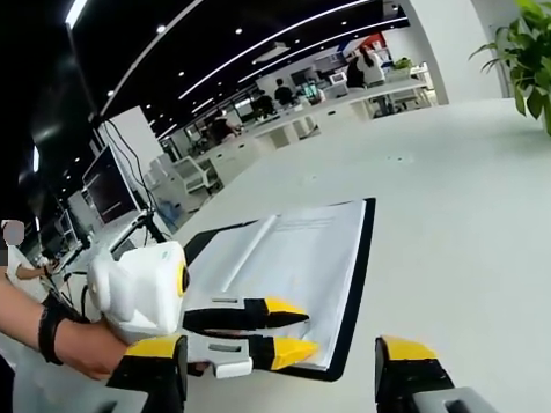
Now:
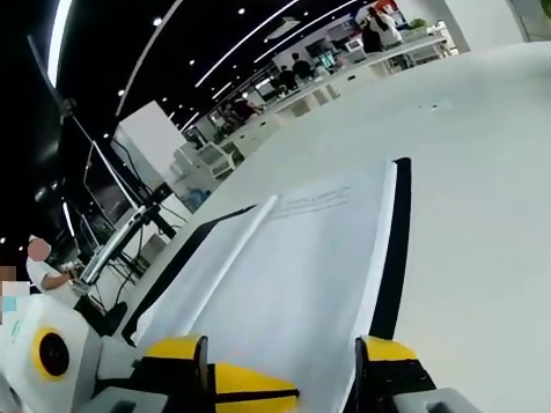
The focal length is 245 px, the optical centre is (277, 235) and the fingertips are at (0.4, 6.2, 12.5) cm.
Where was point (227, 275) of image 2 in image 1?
[242, 270]
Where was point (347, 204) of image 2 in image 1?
[333, 227]
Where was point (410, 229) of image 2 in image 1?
[369, 254]
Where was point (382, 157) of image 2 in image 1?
[356, 195]
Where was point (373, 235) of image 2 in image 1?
[347, 255]
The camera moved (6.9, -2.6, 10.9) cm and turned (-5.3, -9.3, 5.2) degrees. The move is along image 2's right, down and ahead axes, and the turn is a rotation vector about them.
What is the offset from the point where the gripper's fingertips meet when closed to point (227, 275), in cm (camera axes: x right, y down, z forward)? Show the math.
Same point in image 1: (242, 270)
Lens distortion: small
Without the rotation = (242, 270) rotated by (5.3, 9.3, -5.2) degrees = (284, 248)
Disparity in x = 284 − 227 = 57 px
Pixels from centre = 284 − 277 = 7 px
Depth = (focal length × move right − pixels from centre × move ahead) / disparity = (245 × 6.9 − 7 × 10.9) / 57 = (1690.5 − 76.3) / 57 = 1614.2 / 57 = 28.3 cm
Right of the camera ≈ -5.9 cm
Down from the camera ≈ 4.8 cm
Offset = (right, down, depth) − fingertips = (-5.9, 4.8, 28.3) − (0.4, 6.2, 12.5) = (-6.3, -1.4, 15.8) cm
If I closed now, would that point be between the fingertips? no
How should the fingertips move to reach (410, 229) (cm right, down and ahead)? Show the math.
Same point in image 1: (369, 254)
Lens distortion: too large to triangulate
Depth ≈ 17.4 cm
Right of the camera ≈ 10.6 cm
Down from the camera ≈ -0.4 cm
Offset = (right, down, depth) − fingertips = (10.6, -0.4, 17.4) − (0.4, 6.2, 12.5) = (10.2, -6.6, 4.9) cm
If I closed now, would that point be between the fingertips? no
